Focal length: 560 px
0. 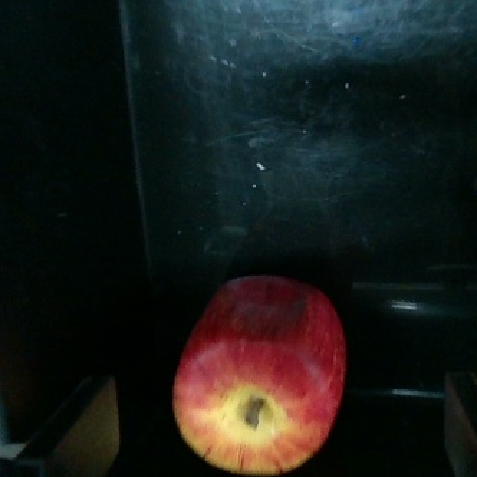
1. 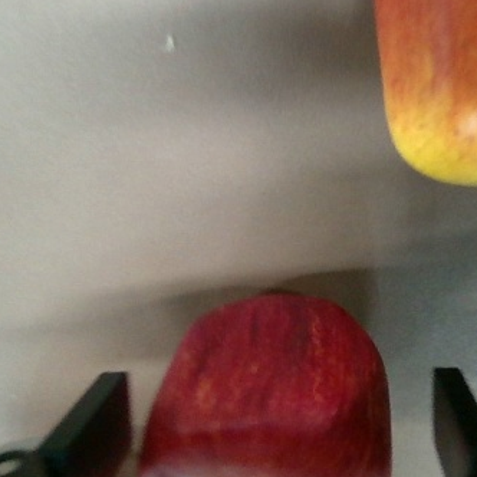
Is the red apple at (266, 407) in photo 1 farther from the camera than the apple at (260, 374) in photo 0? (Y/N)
N
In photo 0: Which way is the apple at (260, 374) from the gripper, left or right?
left
